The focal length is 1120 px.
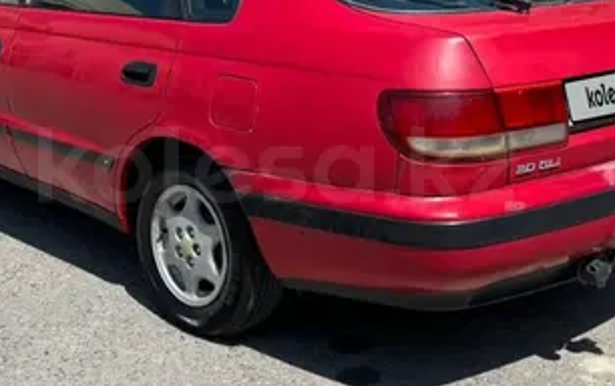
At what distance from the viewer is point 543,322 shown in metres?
4.29

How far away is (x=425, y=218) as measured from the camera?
3287 mm

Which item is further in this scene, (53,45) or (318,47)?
(53,45)

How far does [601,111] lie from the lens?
3620 millimetres

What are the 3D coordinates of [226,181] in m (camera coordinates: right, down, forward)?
(-0.28, -0.04, 3.81)

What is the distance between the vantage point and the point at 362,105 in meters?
3.31

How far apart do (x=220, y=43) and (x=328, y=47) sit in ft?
1.56

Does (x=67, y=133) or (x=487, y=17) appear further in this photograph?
(x=67, y=133)

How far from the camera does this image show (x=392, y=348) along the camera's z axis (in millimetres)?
4055

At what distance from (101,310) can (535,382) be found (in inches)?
65.9

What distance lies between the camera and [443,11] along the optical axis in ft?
11.5

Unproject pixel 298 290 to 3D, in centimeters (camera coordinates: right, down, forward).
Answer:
(-3, 33, 375)

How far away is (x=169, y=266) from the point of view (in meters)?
4.14

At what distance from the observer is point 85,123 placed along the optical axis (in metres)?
4.27

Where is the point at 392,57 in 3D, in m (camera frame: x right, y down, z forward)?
(0.25, -0.40, 3.28)

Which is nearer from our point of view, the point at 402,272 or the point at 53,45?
the point at 402,272

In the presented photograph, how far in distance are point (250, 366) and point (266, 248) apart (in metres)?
0.46

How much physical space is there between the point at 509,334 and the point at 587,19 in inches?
47.9

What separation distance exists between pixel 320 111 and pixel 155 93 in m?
0.78

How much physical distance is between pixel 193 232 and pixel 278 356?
535mm

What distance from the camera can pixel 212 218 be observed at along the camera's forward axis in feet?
12.8
